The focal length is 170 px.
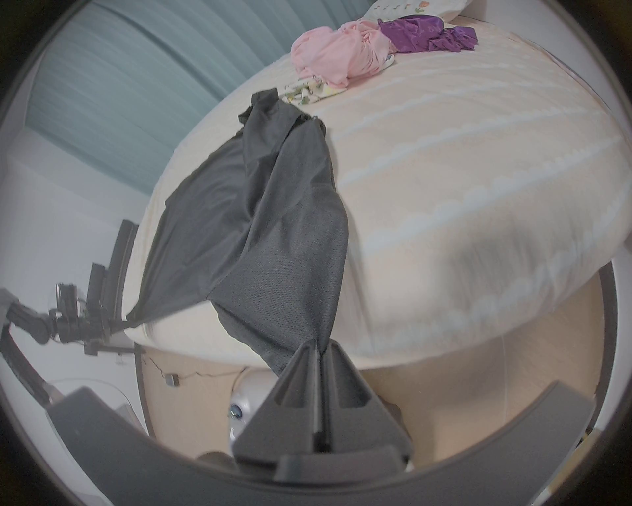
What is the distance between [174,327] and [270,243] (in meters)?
0.268

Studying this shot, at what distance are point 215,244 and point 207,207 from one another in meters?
0.101

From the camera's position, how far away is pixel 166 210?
41.9cm

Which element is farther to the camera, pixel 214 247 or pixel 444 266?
pixel 214 247

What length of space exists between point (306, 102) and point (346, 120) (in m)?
0.115

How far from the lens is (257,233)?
0.580 feet

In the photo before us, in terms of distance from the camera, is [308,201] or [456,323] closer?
[456,323]

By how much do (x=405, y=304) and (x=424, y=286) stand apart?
18 mm

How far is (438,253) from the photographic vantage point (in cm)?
10.6

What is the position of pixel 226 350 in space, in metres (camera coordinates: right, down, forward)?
(-0.108, 0.118, 0.176)

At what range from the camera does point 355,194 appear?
0.150 meters

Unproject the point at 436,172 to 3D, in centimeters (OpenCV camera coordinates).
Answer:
(10.5, -7.0, 11.9)

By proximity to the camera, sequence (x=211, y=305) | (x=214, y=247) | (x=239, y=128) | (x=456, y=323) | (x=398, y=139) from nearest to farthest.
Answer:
(x=456, y=323), (x=398, y=139), (x=211, y=305), (x=214, y=247), (x=239, y=128)

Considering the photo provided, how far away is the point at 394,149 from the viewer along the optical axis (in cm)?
14.5

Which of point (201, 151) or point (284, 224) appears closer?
point (284, 224)

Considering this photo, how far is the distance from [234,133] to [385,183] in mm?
429

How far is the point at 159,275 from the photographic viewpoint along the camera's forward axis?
0.311 m

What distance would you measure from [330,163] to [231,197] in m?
0.166

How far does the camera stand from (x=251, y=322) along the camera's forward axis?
139 mm

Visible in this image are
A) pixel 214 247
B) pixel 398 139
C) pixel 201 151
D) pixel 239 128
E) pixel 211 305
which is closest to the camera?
pixel 398 139

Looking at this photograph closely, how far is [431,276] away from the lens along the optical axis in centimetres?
10.5

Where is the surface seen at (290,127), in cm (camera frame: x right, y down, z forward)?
(-3.8, -19.4, 22.5)

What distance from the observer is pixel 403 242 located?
0.119 meters
